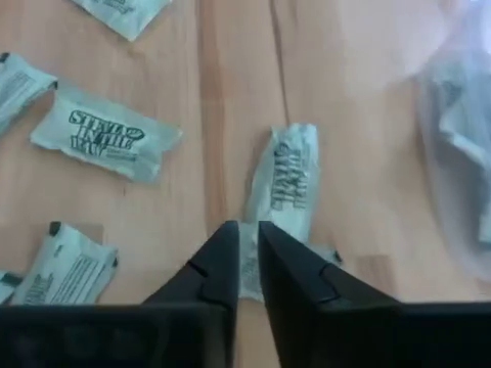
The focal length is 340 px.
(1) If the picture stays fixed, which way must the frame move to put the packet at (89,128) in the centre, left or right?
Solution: left
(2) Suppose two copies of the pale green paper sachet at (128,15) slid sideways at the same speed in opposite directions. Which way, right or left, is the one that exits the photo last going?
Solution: right
